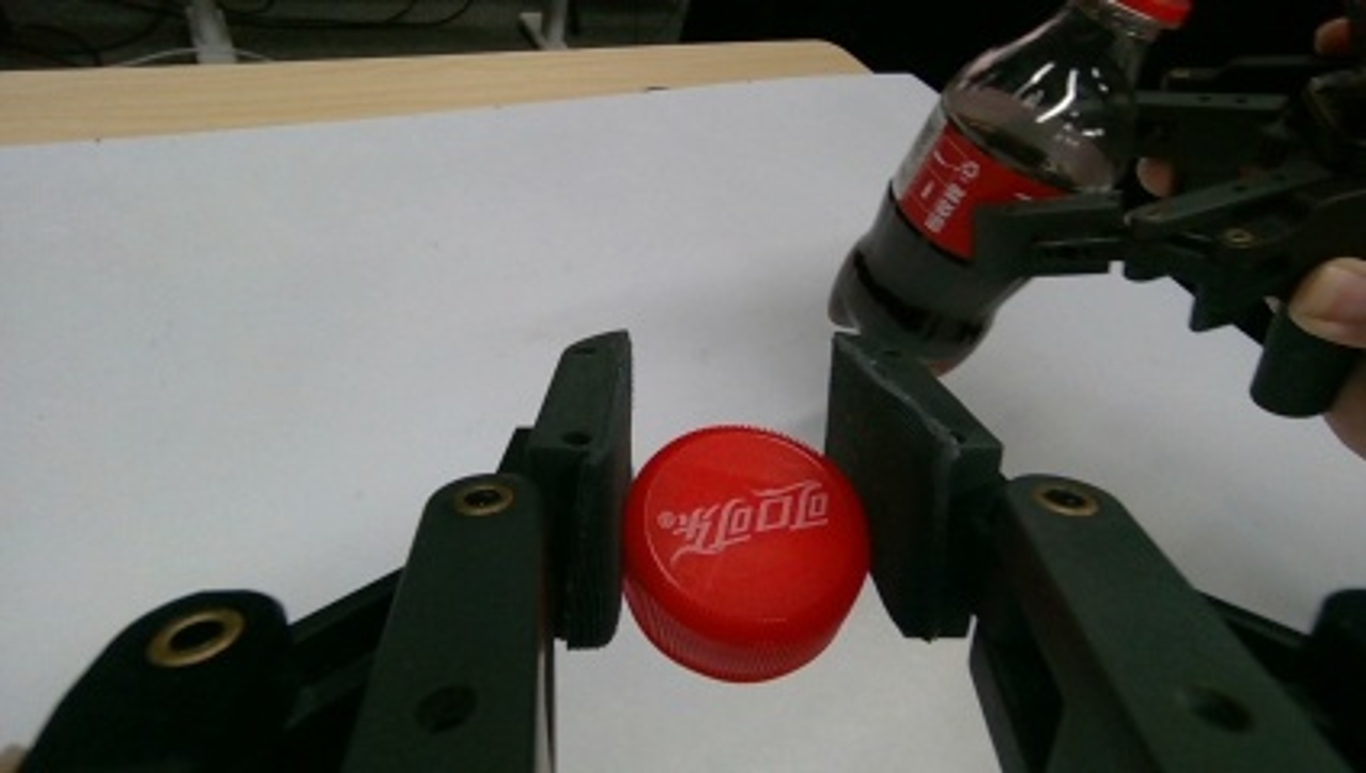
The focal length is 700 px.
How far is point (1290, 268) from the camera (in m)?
0.187
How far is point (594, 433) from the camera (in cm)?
8.2
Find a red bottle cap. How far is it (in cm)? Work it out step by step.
Pixel: (742, 545)
Edges: (747, 426), (747, 681)
Span in pixels = 681 - 426 = 255 px
Actual span: about 3.2 cm
Distance = focal length * actual span / span in pixels = 700 * 3.2 / 255 = 8.8 cm
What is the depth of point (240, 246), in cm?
29.7
